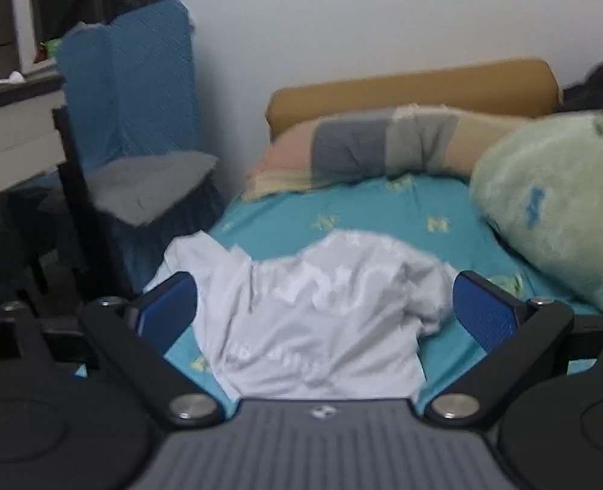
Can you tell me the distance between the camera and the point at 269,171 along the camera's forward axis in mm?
979

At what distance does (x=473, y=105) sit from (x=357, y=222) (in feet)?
1.851

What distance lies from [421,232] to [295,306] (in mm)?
313

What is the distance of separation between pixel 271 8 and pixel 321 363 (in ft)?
3.873

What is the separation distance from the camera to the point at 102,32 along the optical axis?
1.341 meters

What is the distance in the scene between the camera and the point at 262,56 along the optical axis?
1329 mm

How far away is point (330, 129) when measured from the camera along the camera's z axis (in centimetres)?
97.5

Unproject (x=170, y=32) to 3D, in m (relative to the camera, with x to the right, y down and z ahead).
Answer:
(-0.402, -0.621, 1.194)

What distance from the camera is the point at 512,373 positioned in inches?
2.63

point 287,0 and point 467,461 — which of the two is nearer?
point 467,461

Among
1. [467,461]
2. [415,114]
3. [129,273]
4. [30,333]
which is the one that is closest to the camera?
[467,461]

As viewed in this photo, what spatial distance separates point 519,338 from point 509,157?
56.5 centimetres

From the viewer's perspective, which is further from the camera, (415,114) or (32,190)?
(32,190)

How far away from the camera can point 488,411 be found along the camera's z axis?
59 millimetres

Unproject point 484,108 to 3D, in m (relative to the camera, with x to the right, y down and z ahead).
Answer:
(0.483, -0.350, 1.070)

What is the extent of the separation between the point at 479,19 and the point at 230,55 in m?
0.797

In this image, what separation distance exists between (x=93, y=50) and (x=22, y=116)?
2.505ft

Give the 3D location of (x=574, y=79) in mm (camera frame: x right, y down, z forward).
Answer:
(794, -455, 1059)

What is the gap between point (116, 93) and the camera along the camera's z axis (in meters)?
1.364

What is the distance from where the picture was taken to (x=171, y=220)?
47.08 inches

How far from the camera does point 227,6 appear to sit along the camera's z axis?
1289 millimetres

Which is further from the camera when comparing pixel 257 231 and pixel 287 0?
pixel 287 0

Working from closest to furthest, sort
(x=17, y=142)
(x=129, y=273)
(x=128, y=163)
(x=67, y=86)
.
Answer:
(x=17, y=142) → (x=129, y=273) → (x=128, y=163) → (x=67, y=86)
